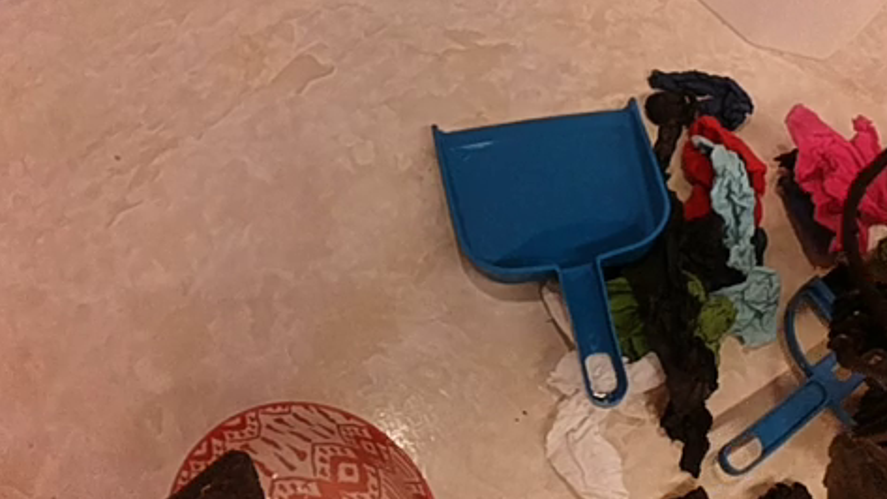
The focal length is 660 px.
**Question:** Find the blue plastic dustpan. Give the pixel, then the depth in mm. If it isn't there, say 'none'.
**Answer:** (x=556, y=190), 385 mm

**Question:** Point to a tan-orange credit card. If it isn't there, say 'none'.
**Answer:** none

